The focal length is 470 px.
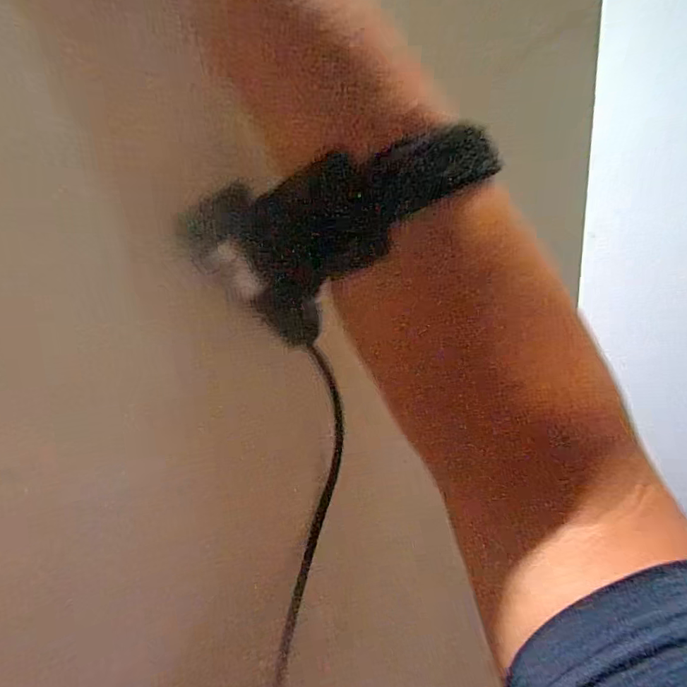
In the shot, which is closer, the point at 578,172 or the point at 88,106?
the point at 88,106

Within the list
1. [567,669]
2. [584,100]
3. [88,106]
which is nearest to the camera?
[567,669]

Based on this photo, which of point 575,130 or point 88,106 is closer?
point 88,106

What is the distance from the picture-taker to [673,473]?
1167 millimetres

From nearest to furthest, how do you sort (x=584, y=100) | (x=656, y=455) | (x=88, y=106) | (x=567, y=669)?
(x=567, y=669) → (x=88, y=106) → (x=584, y=100) → (x=656, y=455)

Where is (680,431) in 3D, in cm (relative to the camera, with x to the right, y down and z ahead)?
(93.4, 24.2, 120.0)

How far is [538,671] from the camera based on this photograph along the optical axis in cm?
14.4

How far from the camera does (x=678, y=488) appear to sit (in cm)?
114.3

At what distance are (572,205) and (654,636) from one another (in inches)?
17.16

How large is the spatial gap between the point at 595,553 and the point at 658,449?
1.404 metres

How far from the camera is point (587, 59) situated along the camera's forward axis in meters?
0.471

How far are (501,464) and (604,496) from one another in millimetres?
37

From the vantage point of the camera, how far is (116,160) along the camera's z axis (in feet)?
0.748

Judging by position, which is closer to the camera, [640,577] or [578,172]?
[640,577]

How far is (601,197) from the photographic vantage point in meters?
1.662

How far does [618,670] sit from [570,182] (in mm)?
460

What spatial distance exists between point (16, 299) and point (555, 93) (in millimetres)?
516

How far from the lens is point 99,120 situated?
21.5 centimetres

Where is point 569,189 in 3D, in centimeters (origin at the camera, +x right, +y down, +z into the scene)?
(23.5, -15.8, 48.0)

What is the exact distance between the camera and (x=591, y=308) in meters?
1.681

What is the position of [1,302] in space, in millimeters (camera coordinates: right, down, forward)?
(-155, -17, 230)

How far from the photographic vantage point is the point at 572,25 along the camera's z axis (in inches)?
18.75
